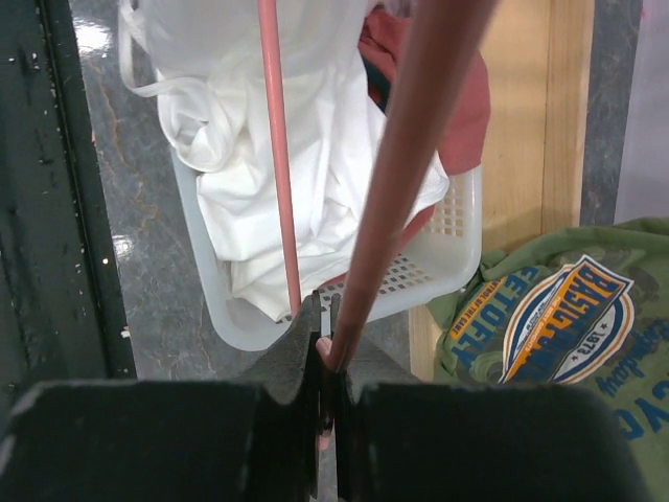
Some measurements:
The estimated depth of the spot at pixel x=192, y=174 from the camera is 28.7 centimetres.
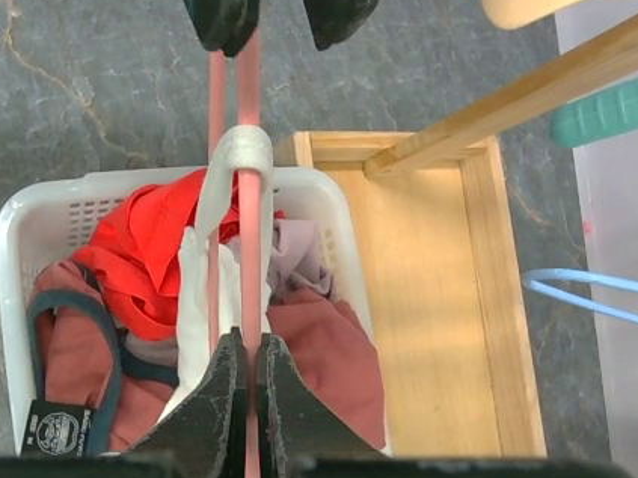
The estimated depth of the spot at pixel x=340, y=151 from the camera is 56.9 centimetres.
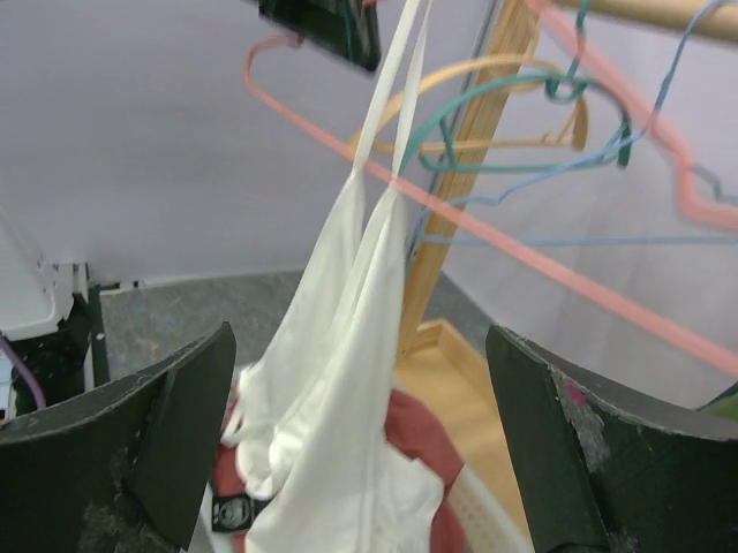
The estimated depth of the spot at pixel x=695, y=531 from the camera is 6.1 centimetres.
